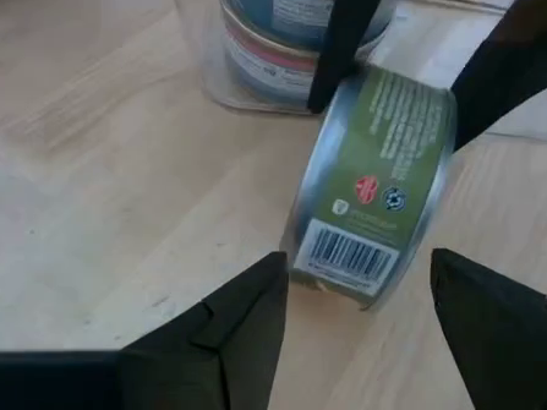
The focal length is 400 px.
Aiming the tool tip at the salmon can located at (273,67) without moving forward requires three centimetres to the left and five centimetres up.
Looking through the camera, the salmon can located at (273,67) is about eighteen centimetres away.
